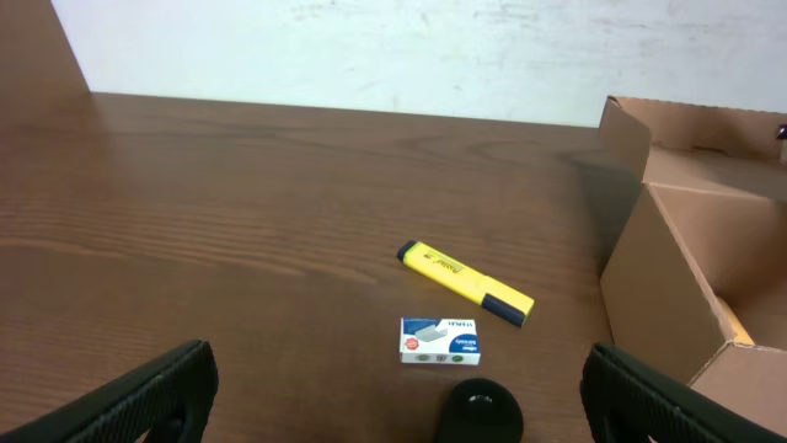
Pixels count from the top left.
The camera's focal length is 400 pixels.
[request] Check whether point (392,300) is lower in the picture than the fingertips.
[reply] No.
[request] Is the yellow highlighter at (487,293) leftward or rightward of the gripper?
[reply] My answer: right.
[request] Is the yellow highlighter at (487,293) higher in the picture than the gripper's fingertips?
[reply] Yes.
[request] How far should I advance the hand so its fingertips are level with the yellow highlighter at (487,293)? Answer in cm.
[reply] Estimated 18.0 cm.
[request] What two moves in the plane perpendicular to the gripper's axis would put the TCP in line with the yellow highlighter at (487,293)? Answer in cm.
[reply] Move 7.0 cm to the right and 11.1 cm down.
